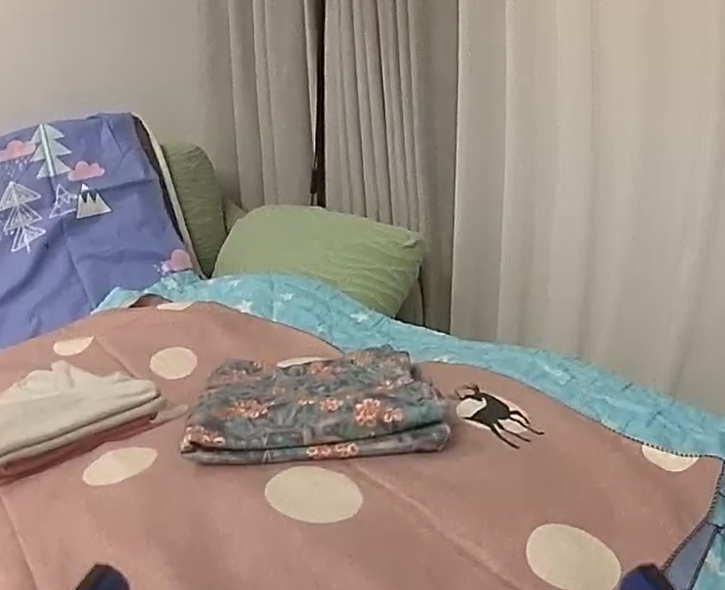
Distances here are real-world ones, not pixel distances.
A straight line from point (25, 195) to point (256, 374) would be 90.2 cm long.
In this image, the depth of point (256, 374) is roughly 68.5 cm.
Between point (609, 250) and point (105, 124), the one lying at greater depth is point (105, 124).
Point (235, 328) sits 88.4 cm from the camera.
